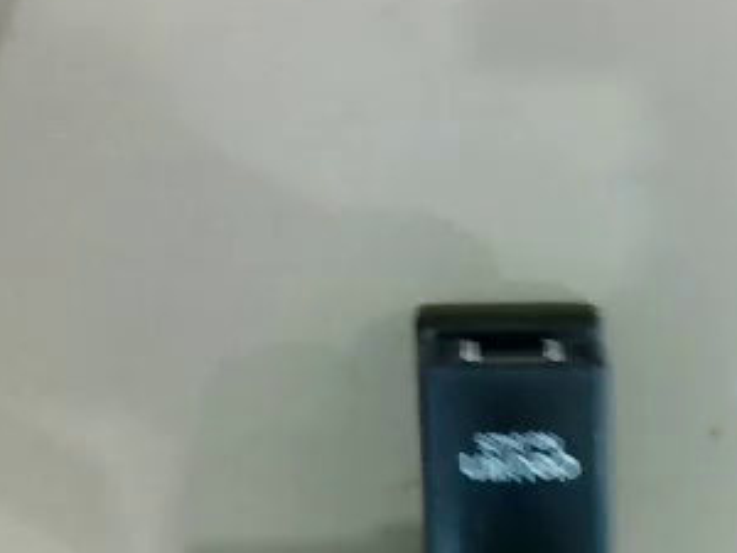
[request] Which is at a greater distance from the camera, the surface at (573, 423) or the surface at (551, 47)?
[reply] My answer is the surface at (551, 47).
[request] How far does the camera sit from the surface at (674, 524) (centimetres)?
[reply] It's 15.8 centimetres away.
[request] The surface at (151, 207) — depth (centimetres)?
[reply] 15.8 centimetres from the camera.
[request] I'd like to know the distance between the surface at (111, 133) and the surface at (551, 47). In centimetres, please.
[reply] Roughly 7.8 centimetres in a straight line.
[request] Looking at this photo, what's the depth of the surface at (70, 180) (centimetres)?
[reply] Roughly 15.9 centimetres from the viewpoint.
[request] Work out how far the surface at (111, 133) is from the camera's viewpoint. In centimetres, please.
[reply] I'd estimate 15.6 centimetres.
